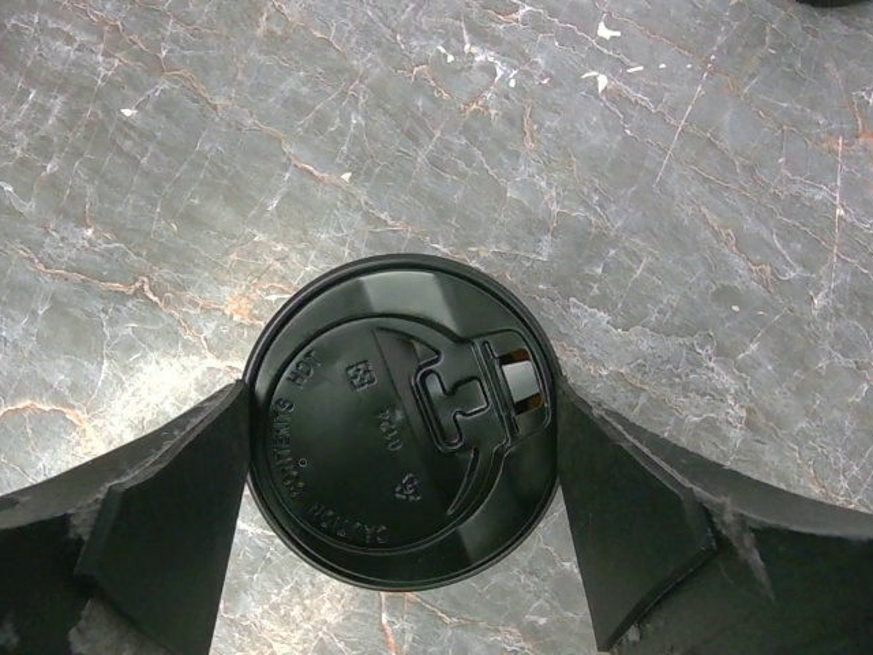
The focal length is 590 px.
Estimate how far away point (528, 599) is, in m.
0.262
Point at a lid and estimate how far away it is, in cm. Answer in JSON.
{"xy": [401, 374], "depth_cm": 14.9}
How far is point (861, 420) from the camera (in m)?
0.269
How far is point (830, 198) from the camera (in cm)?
27.6
